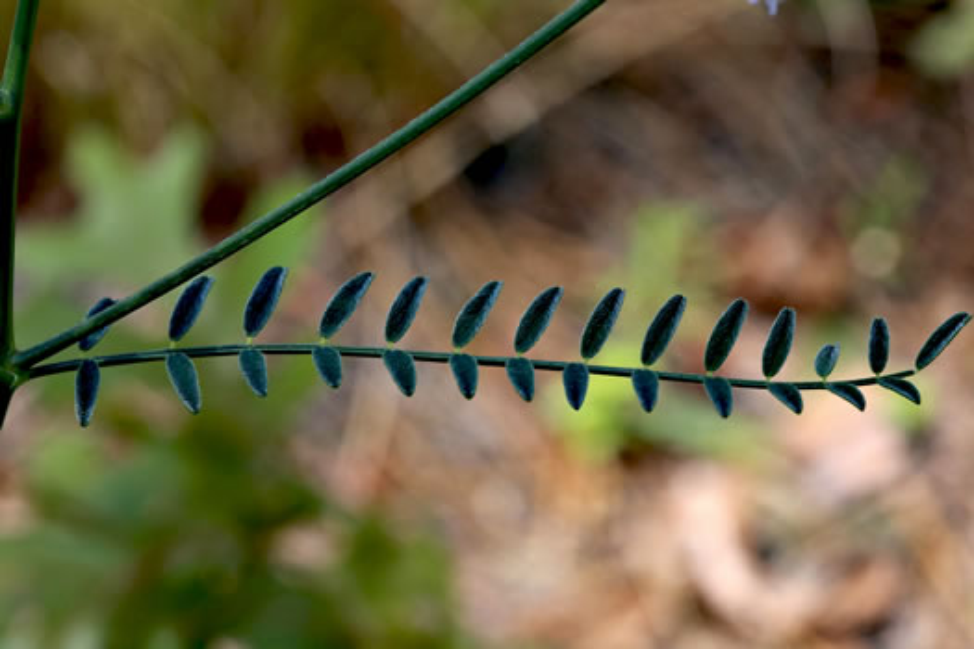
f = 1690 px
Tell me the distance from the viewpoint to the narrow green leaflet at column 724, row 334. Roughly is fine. 0.20 m
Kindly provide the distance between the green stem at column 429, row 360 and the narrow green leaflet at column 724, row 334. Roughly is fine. 0.04 m
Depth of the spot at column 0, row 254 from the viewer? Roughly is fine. 0.19 m
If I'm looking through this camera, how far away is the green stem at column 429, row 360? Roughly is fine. 0.18 m
